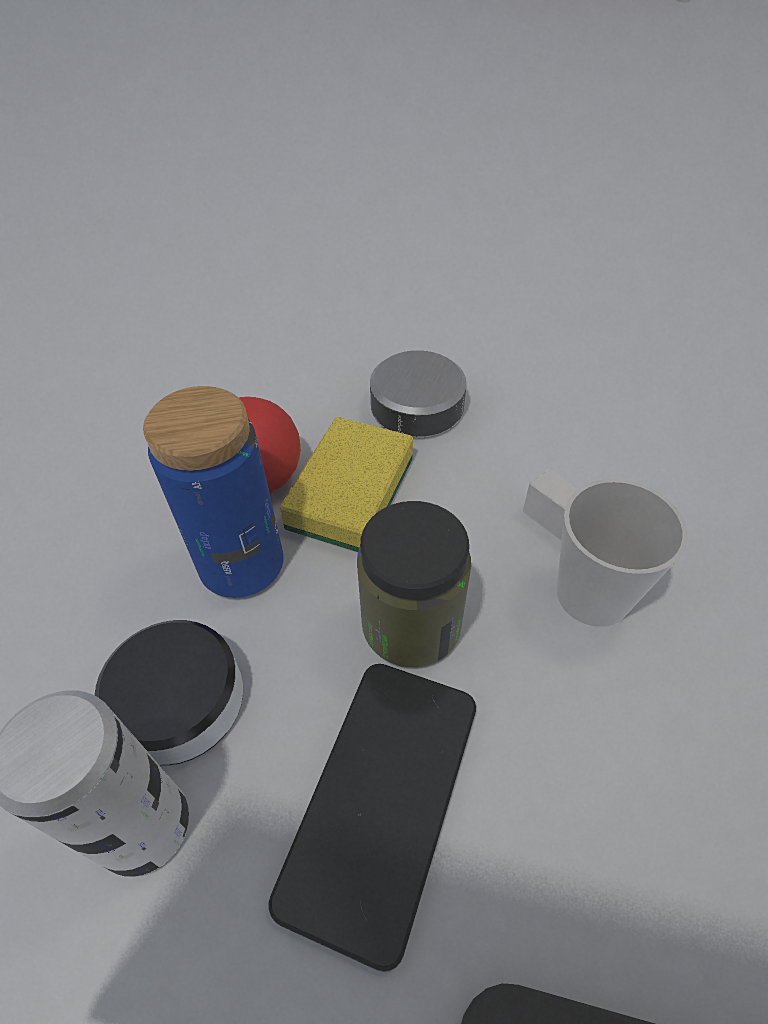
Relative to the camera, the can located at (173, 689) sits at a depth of 393 millimeters.
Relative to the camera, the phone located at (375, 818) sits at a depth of 371 millimeters.
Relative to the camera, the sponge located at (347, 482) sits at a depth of 505 millimeters.
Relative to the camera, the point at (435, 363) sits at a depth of 583 millimeters.
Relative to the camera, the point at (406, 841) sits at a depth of 364 millimeters.
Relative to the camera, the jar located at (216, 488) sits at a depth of 377 millimeters.
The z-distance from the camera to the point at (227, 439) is 363 millimeters.
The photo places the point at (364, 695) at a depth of 417 millimeters.
